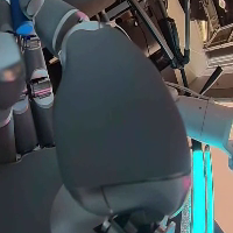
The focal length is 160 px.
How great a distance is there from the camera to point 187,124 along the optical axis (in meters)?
0.454

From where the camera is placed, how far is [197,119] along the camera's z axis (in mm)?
437

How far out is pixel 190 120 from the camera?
448 mm

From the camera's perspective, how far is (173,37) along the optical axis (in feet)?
2.076

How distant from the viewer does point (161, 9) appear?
0.611 meters

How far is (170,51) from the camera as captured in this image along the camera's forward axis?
64.2 cm

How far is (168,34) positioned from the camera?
0.655m

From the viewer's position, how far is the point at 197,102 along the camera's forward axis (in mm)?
447

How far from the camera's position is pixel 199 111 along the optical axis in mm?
435
